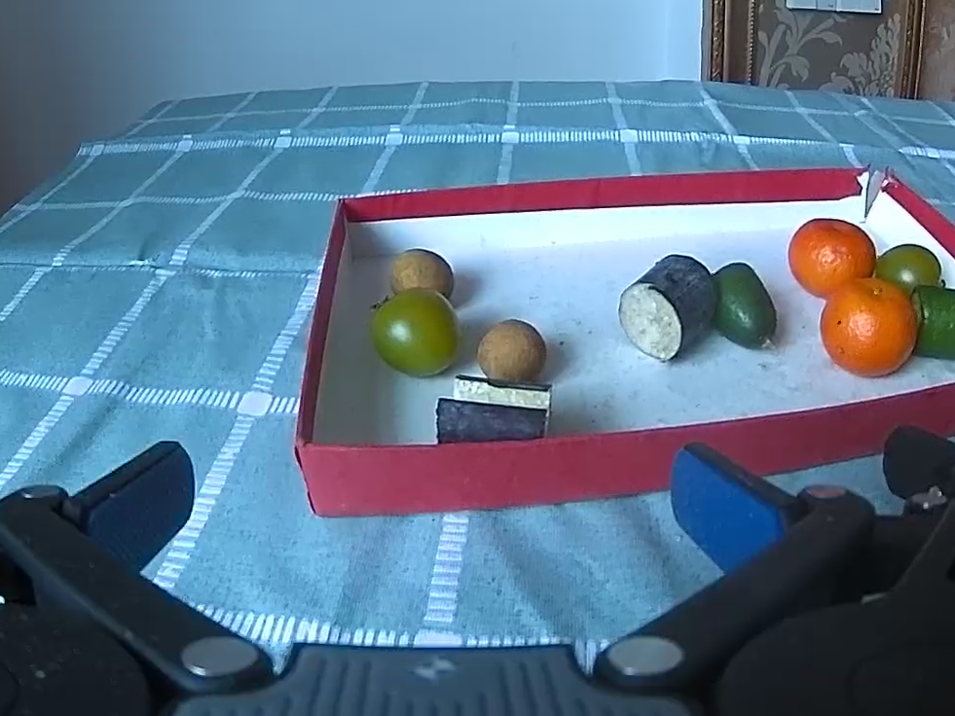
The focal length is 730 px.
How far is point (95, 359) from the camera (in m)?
0.310
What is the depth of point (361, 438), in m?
0.254
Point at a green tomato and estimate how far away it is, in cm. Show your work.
Pixel: (414, 329)
Opposite edges: (371, 332), (459, 332)
Span in pixels = 459 - 371 = 88 px
Actual span ≈ 3.3 cm
Distance = focal length · actual span / span in pixels = 730 · 3.3 / 88 = 27.4 cm
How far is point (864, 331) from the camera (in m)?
0.251
